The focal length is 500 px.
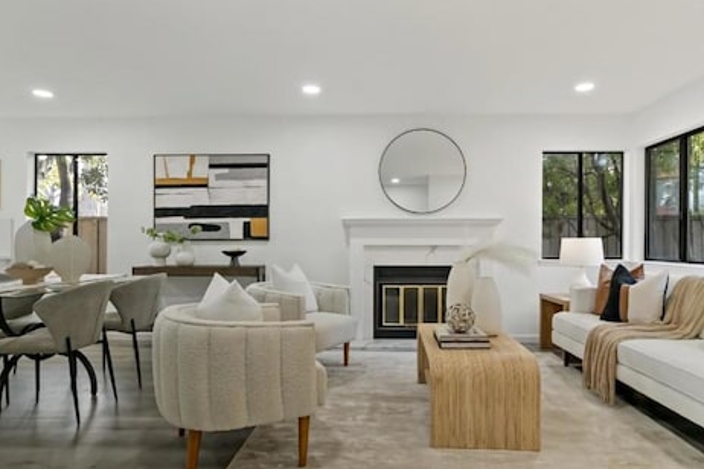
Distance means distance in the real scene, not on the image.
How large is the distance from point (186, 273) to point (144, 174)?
1.33 metres

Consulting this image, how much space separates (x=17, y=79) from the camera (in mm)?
4517

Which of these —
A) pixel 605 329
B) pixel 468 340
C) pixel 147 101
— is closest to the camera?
pixel 468 340

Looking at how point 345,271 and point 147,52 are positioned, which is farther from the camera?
point 345,271

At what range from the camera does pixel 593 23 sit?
10.6 ft

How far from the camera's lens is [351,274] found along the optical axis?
5442 millimetres

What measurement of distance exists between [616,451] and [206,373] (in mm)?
2055

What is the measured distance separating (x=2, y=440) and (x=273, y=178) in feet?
11.8

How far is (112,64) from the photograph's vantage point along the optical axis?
13.5ft

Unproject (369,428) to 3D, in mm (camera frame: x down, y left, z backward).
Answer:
(1113, -102, -2826)

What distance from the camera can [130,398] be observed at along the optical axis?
344 cm

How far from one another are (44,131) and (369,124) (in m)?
3.71

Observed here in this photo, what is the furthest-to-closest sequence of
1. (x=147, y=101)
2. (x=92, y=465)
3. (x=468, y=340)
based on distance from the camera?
1. (x=147, y=101)
2. (x=468, y=340)
3. (x=92, y=465)

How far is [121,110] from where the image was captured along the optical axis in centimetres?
548

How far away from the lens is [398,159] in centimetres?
561

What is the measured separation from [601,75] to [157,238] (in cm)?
469

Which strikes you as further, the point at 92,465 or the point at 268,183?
the point at 268,183

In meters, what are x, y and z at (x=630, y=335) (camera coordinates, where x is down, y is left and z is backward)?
(0.68, -1.87, -3.31)

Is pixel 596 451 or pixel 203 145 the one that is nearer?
pixel 596 451

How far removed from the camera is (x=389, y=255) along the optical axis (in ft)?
17.8

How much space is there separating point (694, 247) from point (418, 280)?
263 centimetres

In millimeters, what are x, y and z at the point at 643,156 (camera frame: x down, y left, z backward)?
(-848, -3176, -5416)

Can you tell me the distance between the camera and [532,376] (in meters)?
2.52
